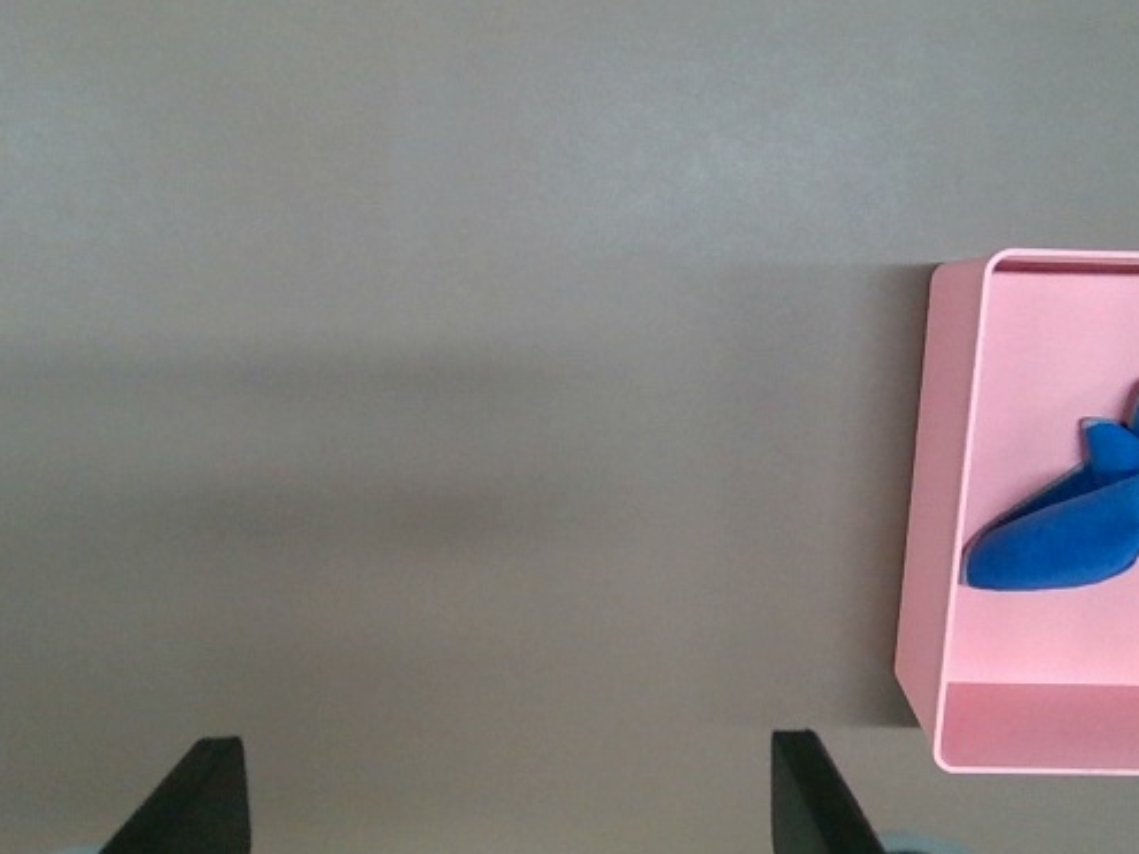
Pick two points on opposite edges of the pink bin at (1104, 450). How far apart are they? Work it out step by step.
True size ≈ 33.6 cm
Edges: (1097, 772), (1109, 254)
Apparent size = √((1109 − 1097)² + (772 − 254)²) = 518 px
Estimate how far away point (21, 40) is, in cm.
57.2
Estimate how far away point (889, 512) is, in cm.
62.6
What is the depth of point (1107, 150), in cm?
57.5
